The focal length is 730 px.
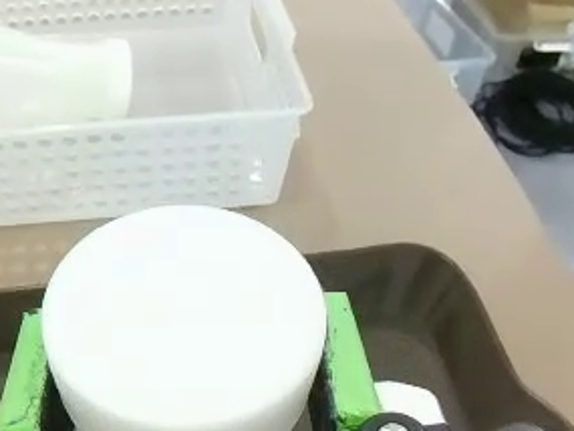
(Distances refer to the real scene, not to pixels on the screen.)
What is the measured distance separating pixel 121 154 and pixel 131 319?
0.766 ft

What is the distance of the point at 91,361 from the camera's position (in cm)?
12.0

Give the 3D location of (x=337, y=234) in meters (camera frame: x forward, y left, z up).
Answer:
(0.403, -0.028, -0.011)

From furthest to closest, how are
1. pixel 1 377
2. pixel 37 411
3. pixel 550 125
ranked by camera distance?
pixel 550 125
pixel 1 377
pixel 37 411

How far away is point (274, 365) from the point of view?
4.92 inches

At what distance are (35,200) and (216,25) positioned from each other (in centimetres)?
22.0

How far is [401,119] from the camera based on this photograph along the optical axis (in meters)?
0.480

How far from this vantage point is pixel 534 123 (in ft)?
6.185

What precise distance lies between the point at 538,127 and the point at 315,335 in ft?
6.207

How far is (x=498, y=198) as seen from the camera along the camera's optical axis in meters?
0.437

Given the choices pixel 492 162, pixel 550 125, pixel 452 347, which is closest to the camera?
pixel 452 347

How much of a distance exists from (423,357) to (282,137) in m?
0.129

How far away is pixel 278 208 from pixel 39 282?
139mm

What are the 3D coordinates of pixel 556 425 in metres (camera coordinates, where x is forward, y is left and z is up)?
(0.288, -0.116, -0.089)

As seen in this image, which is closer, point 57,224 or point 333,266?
point 333,266

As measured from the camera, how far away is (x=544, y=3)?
1.848 meters

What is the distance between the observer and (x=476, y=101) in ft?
6.429

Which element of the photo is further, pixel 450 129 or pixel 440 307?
pixel 450 129

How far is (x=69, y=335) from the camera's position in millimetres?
123

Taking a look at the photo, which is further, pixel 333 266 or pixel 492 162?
pixel 492 162

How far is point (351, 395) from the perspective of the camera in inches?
5.00

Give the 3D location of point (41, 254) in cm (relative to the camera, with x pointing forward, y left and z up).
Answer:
(37.0, 12.9, -2.2)

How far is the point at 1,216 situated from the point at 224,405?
0.961 feet
